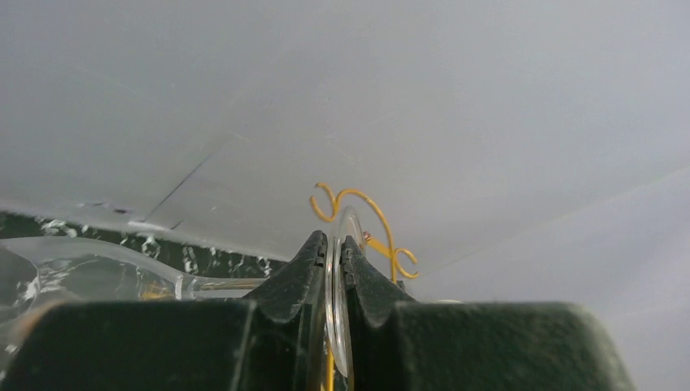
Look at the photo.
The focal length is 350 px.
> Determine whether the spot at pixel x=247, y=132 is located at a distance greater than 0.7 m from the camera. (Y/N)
N
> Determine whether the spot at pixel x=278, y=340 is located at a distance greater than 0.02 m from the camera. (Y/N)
Y
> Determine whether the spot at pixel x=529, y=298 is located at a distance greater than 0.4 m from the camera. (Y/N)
Y
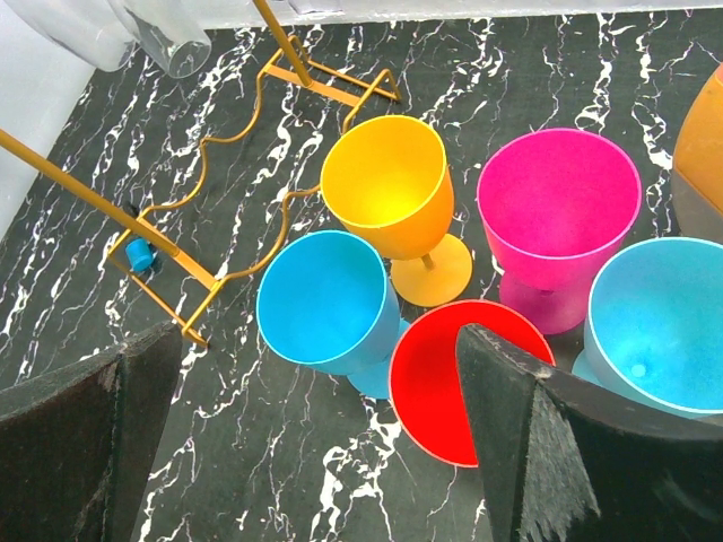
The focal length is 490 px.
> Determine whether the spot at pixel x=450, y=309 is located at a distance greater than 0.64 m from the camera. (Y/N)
N
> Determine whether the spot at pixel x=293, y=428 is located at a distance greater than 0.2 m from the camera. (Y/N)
Y
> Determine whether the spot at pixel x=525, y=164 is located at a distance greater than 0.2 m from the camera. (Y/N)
Y
